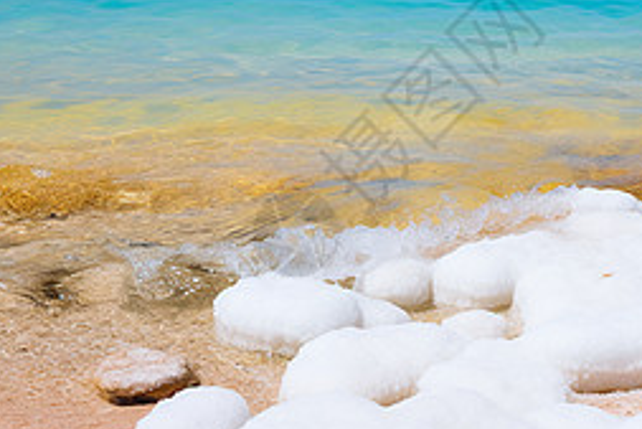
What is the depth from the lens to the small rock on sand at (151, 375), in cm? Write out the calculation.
Edges: (92, 382), (195, 373)
Physical size across the line of sight ≈ 26.6 cm
Size in the image = √((195 − 92)² + (382 − 373)²) = 103 px
Focal length ≈ 800 px
Distance from the camera = focal length × physical size / size in the image = 800 × 26.6 / 103 = 206.6 cm
